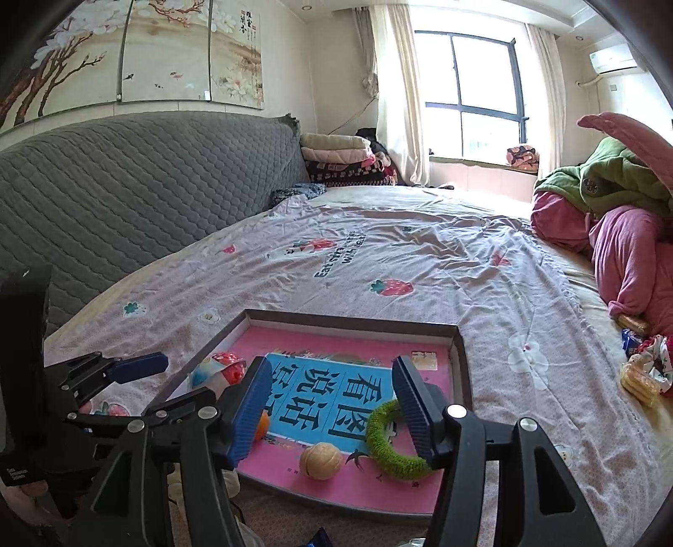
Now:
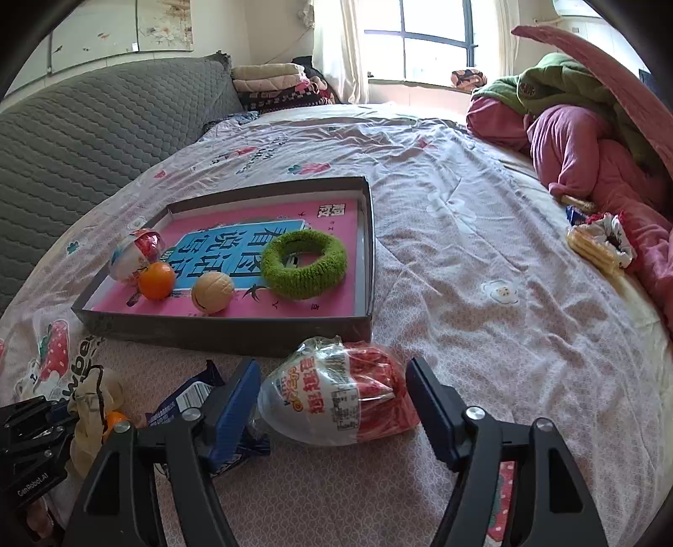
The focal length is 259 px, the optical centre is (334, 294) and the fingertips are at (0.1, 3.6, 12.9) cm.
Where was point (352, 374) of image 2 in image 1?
out of view
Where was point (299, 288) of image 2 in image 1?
[408, 474]
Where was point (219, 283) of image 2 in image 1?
[333, 461]
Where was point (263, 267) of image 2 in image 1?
[371, 443]
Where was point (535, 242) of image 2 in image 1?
[595, 393]
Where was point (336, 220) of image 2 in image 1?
[430, 376]
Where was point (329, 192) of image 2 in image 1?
[419, 336]
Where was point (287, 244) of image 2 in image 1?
[389, 413]
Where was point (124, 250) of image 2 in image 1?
[210, 376]
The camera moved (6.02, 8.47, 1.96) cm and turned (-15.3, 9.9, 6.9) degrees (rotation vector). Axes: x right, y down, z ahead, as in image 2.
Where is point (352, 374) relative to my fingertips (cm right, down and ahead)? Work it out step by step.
Same point in image 1: out of view, so can't triangulate
Depth ≈ 10.3 cm
Right of the camera = (x − centre x) × depth / focal length = (352 − 334) × 10.3 / 259 = 0.7 cm
Down from the camera = (y − centre y) × depth / focal length = (374 − 294) × 10.3 / 259 = 3.2 cm
From the fingertips = (right, down, depth) − fingertips = (0.7, 3.2, 10.3) − (0.1, 3.6, 12.9) = (0.6, -0.4, -2.6) cm
Between the fingers? maybe
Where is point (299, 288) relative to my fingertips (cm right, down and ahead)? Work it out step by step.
Same point in image 1: (408, 474)
Lens distortion: too large to triangulate
Depth ≈ 16.6 cm
Right of the camera = (x − centre x) × depth / focal length = (299 − 334) × 16.6 / 259 = -2.2 cm
Down from the camera = (y − centre y) × depth / focal length = (288 − 294) × 16.6 / 259 = -0.4 cm
From the fingertips = (right, down, depth) − fingertips = (-2.2, -0.4, 16.6) − (0.1, 3.6, 12.9) = (-2.3, -4.0, 3.7) cm
Between the fingers? no
